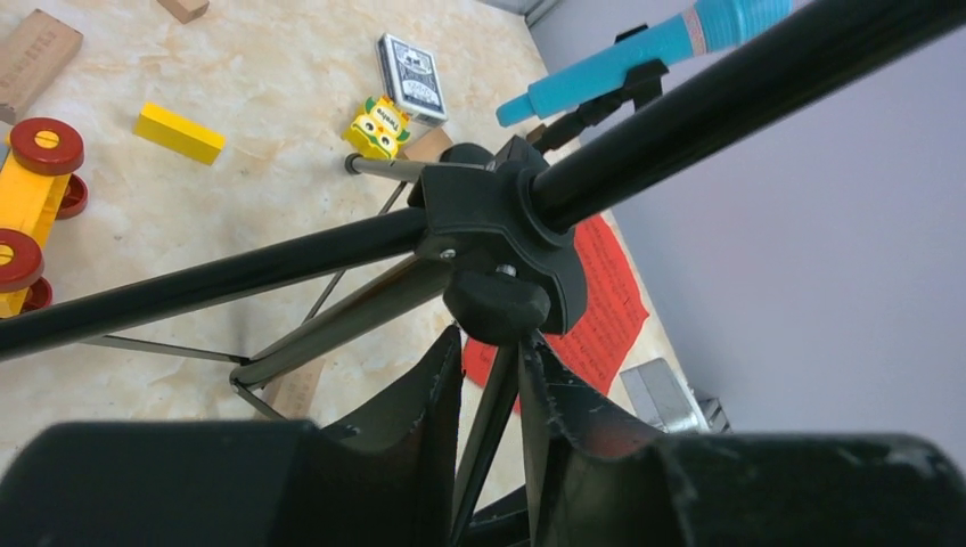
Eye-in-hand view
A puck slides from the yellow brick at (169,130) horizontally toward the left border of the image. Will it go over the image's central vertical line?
no
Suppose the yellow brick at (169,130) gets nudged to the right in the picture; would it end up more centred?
yes
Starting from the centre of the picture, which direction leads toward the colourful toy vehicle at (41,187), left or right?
left
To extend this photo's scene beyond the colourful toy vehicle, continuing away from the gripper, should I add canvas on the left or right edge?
left
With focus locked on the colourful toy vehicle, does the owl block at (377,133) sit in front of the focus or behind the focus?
behind the focus
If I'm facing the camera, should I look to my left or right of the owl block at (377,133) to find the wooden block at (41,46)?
right
